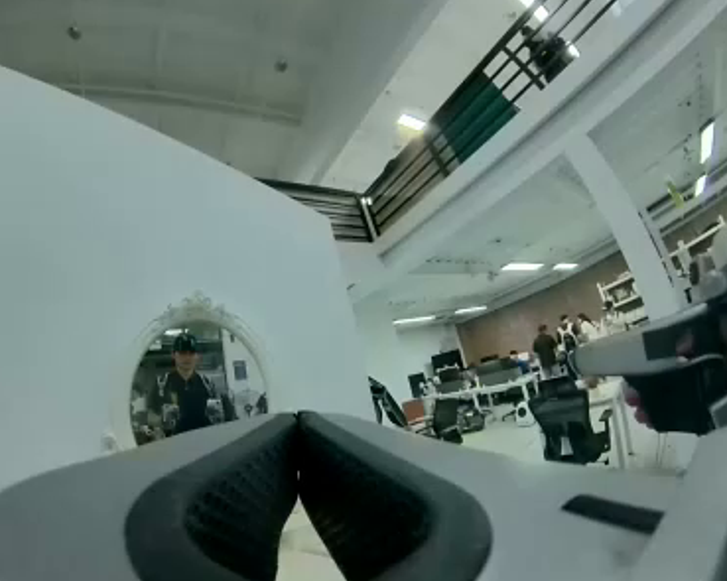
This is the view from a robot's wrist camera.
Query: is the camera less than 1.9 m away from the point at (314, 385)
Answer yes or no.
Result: yes
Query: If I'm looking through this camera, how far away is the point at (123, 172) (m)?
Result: 0.95 m
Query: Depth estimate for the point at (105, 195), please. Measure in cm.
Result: 88 cm
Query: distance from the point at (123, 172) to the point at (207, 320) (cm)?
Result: 78 cm
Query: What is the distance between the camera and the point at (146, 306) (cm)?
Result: 87 cm
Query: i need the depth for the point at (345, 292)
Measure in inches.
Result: 57 in
